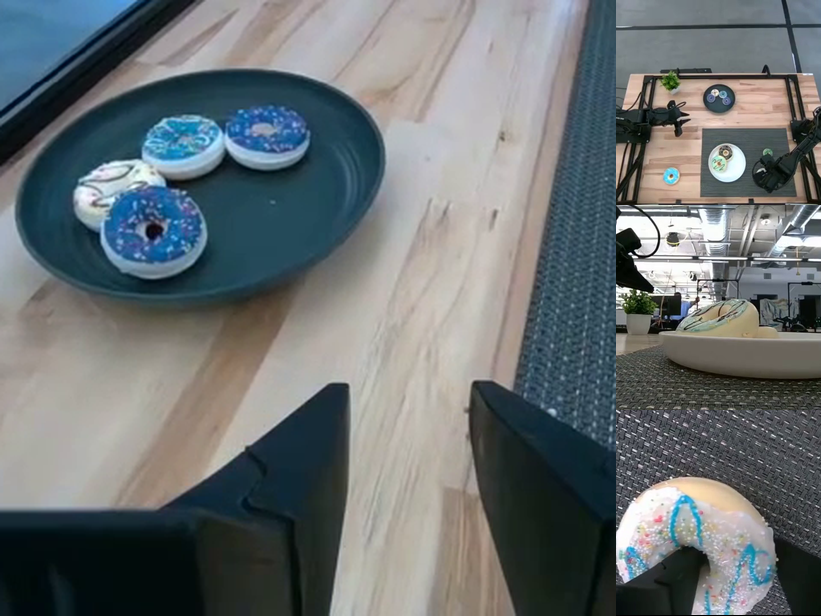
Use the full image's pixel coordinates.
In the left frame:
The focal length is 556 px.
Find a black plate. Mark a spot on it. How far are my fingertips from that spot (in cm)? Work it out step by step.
Where the fingertips would meet: pixel (415, 411), depth ≈ 11.0 cm
Black plate: pixel (327, 191), depth ≈ 30.9 cm
Ahead = object depth − fingertip depth = 30.9 − 11.0 = 19.9 cm
Right of the fingertips ≈ -3.0 cm
Down from the fingertips ≈ -8.8 cm
Distance = √(ahead² + right² + down²) = √(19.9² + (-3.0)² + (-8.8)²) = 22.0 cm
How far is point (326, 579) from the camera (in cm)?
8.2
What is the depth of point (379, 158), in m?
0.295
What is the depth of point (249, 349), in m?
0.251
